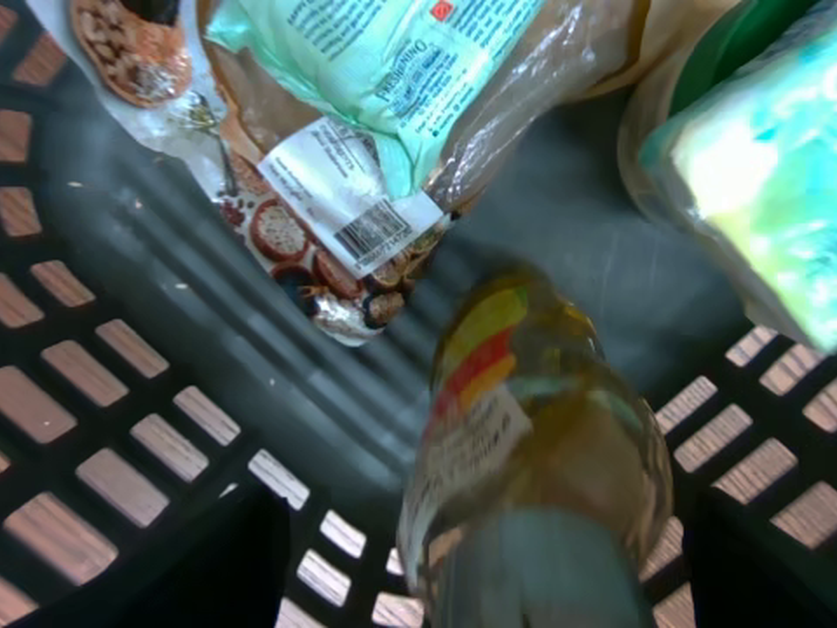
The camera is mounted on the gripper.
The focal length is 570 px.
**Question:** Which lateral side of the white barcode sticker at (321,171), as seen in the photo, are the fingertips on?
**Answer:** Right.

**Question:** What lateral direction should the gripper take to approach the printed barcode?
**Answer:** Left.

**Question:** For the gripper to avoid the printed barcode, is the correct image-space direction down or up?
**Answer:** Down.

